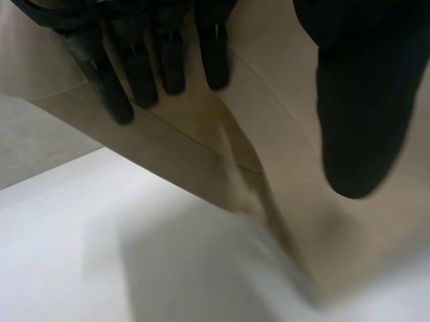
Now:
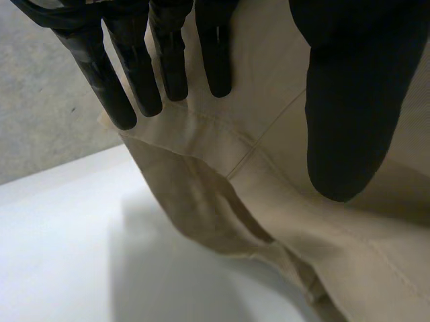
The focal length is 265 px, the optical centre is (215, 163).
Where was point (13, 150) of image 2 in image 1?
[9, 156]
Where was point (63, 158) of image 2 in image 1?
[58, 160]
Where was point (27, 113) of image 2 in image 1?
[19, 119]
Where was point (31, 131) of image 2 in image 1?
[24, 136]
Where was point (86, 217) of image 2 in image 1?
[85, 212]
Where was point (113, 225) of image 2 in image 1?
[110, 216]
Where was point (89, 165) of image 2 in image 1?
[83, 165]
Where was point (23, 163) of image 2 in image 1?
[20, 167]
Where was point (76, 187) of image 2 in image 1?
[74, 186]
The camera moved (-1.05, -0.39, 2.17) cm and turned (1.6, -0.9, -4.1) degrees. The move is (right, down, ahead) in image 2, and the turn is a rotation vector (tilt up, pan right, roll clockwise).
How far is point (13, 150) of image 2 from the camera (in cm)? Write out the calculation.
Match in image 1: (9, 156)
Lens distortion: small
Without the rotation = (9, 156) rotated by (-1.6, 0.9, 4.1) degrees = (17, 149)
Disparity in x = 17 - 13 = 4 px, too small to triangulate
Depth by eye ≈ 51.6 cm
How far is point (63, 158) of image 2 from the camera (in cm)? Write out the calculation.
Match in image 1: (58, 160)
Lens distortion: small
Without the rotation = (58, 160) rotated by (-1.6, 0.9, 4.1) degrees = (64, 156)
Disparity in y = 156 - 158 = -2 px, too small to triangulate
Depth by eye ≈ 55.1 cm
